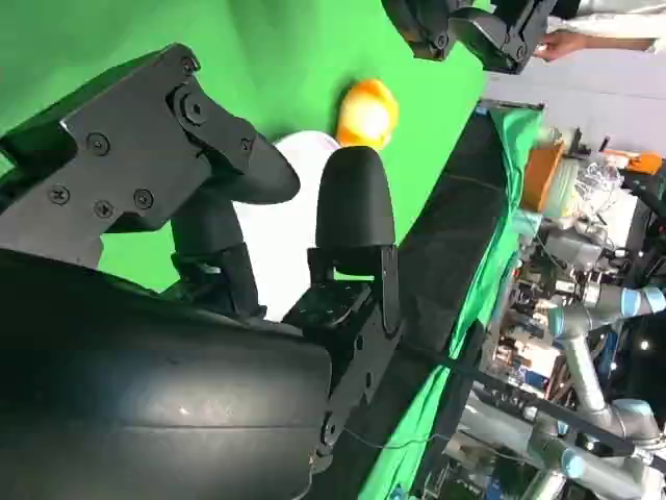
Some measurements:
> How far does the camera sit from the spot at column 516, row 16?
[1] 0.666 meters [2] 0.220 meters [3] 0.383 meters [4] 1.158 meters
2
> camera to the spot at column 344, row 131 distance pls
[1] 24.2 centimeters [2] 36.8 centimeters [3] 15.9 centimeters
2
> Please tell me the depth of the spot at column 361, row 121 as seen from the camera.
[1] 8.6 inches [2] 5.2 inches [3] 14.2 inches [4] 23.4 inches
3
